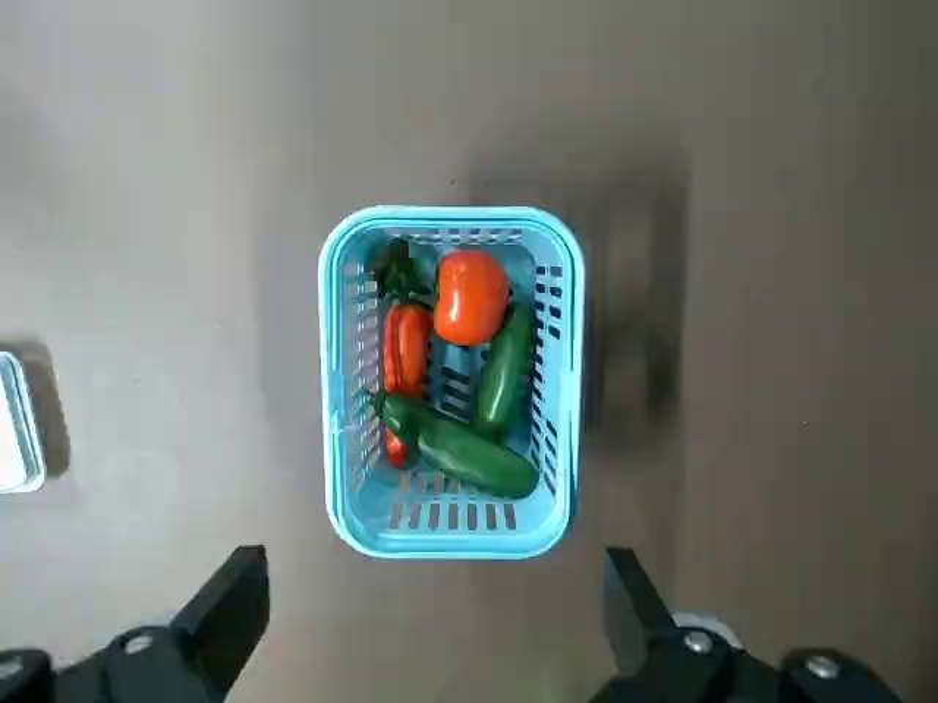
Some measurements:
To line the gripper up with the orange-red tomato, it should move 0.6 cm to the right and 6.3 cm up.
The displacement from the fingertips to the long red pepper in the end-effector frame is 5.4 cm to the left, 1.3 cm up and 39.0 cm forward.
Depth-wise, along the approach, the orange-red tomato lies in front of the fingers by 35.4 cm.
